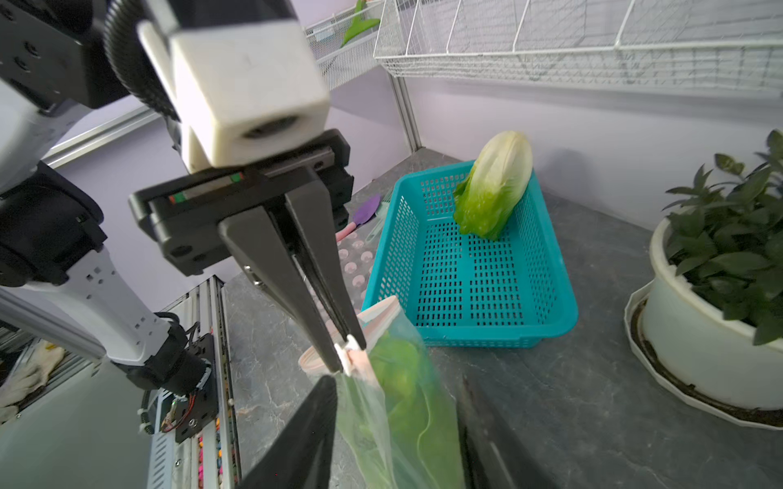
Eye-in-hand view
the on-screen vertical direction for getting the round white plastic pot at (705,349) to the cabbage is up
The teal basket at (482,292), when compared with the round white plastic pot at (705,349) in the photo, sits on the left.
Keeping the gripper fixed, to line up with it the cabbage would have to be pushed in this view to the left.
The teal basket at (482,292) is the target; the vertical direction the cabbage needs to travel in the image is down.
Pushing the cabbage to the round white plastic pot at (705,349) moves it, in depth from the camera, closer
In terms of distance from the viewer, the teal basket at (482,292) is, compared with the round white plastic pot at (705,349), farther.
